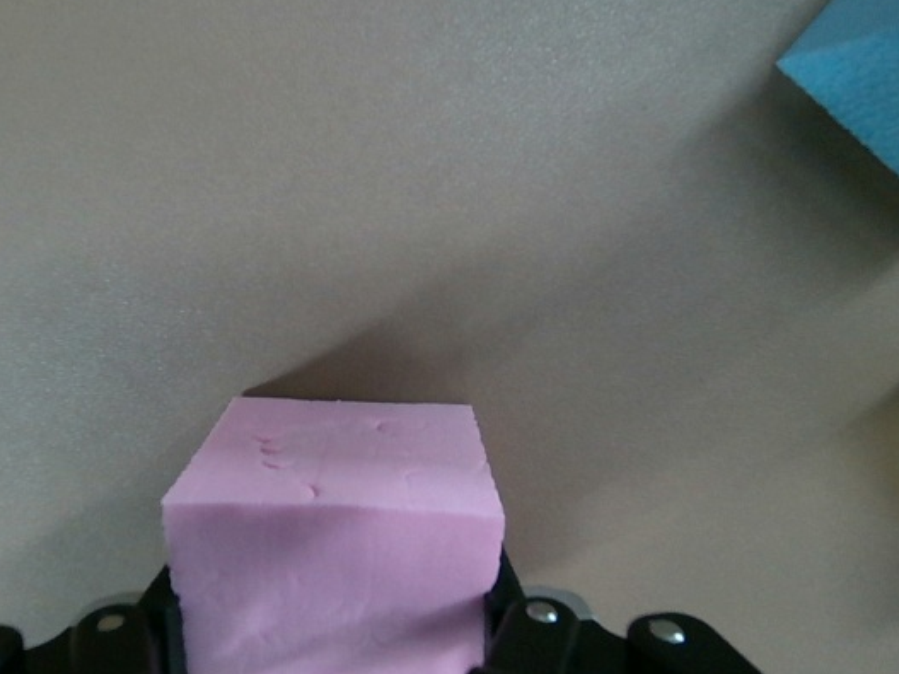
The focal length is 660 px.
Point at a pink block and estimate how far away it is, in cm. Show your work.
Location: (335, 528)
Endpoints: (169, 556), (498, 556)
Span in pixels = 498 - 169 = 329 px
Actual span ≈ 6.0 cm
Distance from the camera = focal length * actual span / span in pixels = 660 * 6.0 / 329 = 12.0 cm
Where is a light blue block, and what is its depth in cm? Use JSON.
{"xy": [857, 58], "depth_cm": 13.3}
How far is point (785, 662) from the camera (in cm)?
18.7
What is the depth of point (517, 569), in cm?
18.5
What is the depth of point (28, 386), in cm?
17.8
